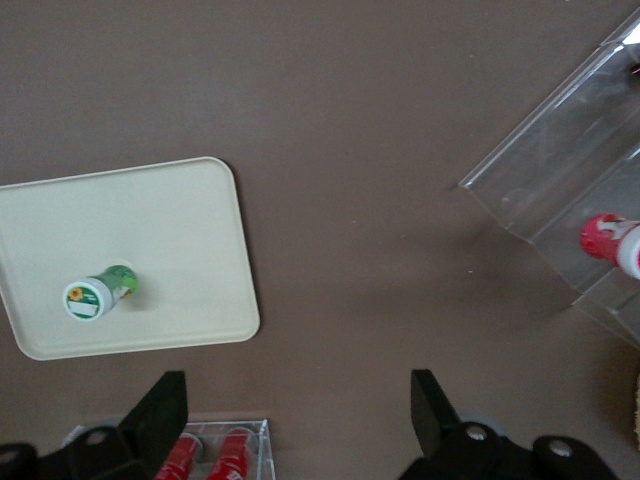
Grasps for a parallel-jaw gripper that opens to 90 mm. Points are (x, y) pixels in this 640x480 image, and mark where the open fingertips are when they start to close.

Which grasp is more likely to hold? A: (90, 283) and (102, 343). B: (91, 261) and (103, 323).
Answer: B

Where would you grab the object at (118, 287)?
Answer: [[81, 269], [113, 317]]

